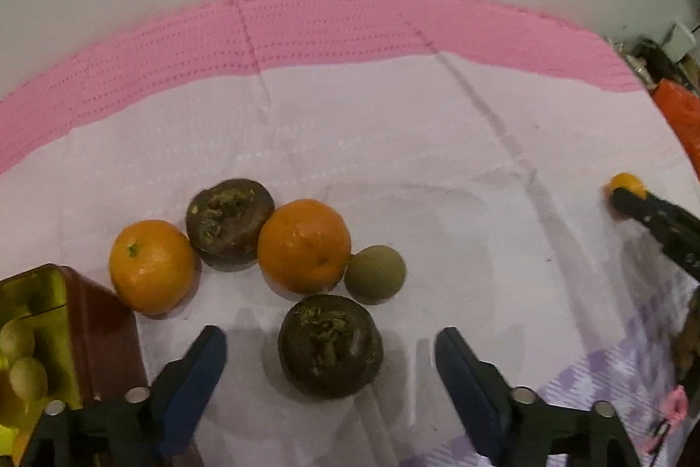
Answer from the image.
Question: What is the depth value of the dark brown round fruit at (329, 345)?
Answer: That's 10.9 centimeters.

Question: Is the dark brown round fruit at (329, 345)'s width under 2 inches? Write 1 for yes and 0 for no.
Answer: 1

